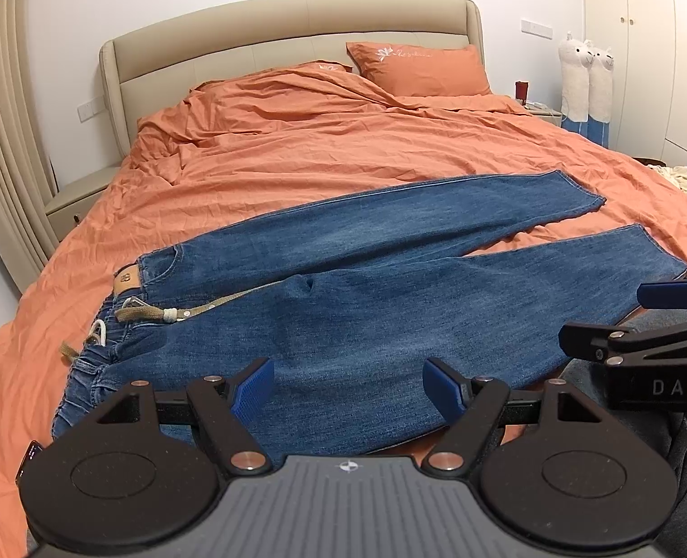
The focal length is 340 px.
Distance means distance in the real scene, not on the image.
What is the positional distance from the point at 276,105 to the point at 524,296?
99.0 cm

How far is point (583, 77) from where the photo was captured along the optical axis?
1265 millimetres

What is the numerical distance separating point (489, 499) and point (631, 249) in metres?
0.580

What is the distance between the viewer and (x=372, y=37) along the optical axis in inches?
48.63

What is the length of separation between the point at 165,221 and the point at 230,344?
0.367 m

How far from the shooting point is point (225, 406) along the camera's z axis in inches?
3.23

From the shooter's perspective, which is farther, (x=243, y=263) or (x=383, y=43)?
(x=383, y=43)

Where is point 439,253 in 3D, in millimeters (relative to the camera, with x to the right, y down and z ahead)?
(128, -34, 437)

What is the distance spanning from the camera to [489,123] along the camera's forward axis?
900 millimetres

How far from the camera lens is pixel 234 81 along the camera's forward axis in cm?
106.0

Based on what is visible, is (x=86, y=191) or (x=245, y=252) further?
(x=86, y=191)

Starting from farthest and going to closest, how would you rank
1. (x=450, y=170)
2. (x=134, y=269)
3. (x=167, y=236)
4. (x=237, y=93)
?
(x=237, y=93) → (x=450, y=170) → (x=167, y=236) → (x=134, y=269)

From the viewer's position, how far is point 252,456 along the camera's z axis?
6.1 cm

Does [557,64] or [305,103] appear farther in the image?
[557,64]

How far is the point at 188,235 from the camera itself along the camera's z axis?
518 mm

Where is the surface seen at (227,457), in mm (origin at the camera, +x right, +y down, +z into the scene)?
(-25, 38, 60)

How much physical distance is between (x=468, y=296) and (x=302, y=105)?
932mm

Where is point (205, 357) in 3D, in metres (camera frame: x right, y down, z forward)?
(-0.130, 0.073, 0.291)

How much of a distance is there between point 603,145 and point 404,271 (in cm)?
212.7

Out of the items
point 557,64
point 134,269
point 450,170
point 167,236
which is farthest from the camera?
point 557,64

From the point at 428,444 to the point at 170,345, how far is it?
0.838 ft

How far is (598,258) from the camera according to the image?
0.388 metres

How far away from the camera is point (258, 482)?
0.176ft
